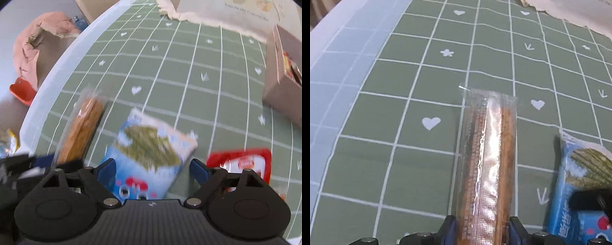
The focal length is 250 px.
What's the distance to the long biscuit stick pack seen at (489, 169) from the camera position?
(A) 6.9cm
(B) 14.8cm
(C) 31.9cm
B
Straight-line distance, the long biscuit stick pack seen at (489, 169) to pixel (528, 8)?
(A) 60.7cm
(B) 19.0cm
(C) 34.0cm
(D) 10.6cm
C
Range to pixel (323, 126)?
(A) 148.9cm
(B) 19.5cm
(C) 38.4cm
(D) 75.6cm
B
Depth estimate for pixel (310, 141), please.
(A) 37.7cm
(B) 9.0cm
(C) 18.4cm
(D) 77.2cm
C
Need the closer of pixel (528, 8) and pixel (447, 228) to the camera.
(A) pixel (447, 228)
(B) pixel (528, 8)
A
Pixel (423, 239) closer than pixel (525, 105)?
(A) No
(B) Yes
B
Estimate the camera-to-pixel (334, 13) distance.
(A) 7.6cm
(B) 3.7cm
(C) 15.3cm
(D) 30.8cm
D
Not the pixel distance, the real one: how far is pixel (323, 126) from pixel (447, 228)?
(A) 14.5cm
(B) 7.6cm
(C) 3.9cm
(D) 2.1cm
A
